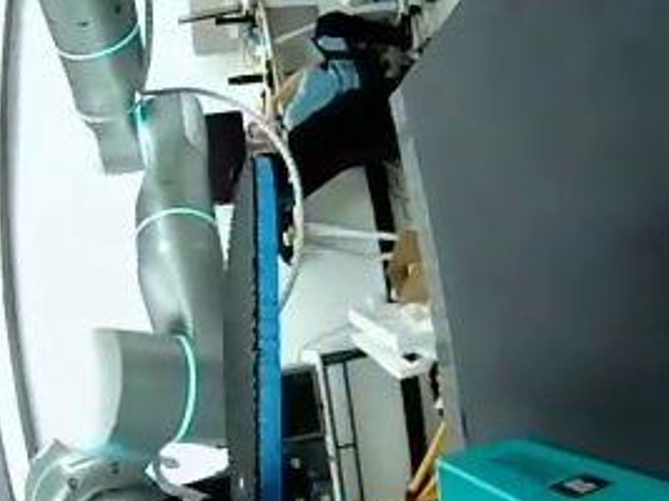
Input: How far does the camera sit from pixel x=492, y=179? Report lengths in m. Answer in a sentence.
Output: In camera coordinates, pixel x=492, y=179 has a depth of 0.75 m.
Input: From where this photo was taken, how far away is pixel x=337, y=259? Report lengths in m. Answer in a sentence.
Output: Looking through the camera, pixel x=337, y=259 is about 3.26 m away.
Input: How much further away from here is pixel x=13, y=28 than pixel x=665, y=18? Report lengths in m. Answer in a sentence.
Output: Along the optical axis, pixel x=13, y=28 is offset behind pixel x=665, y=18 by 2.73 m.
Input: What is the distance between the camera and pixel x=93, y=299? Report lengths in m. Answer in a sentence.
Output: The estimated depth of pixel x=93, y=299 from the camera is 2.94 m.
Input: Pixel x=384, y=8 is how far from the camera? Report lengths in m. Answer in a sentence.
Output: The camera sees pixel x=384, y=8 at a depth of 2.61 m.
